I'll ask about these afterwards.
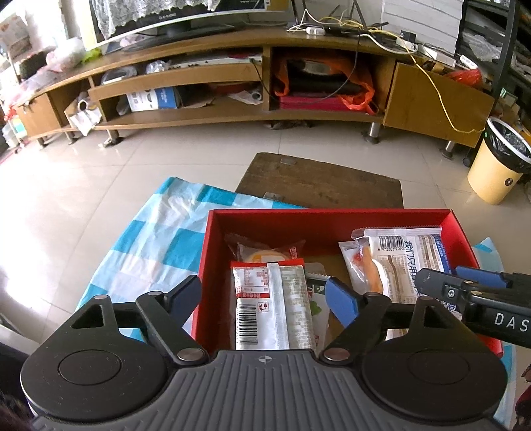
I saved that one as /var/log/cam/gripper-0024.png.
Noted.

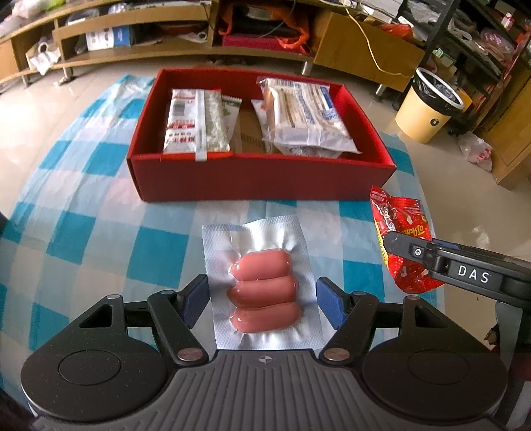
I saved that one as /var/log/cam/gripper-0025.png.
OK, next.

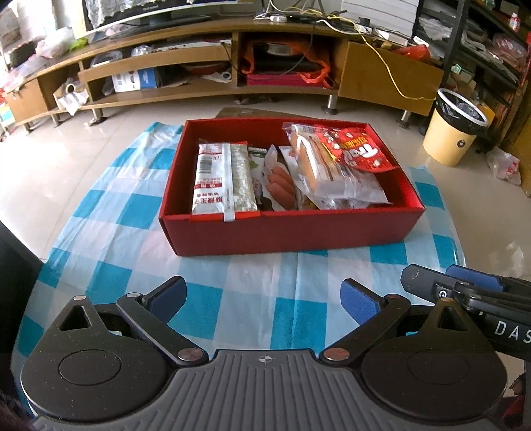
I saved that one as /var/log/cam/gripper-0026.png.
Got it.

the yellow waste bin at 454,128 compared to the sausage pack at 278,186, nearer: sausage pack
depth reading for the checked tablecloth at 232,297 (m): 0.246
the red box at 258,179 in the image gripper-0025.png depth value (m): 0.243
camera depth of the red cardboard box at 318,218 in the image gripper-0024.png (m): 0.246
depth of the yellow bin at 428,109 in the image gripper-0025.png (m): 0.761
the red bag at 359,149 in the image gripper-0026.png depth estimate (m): 0.267
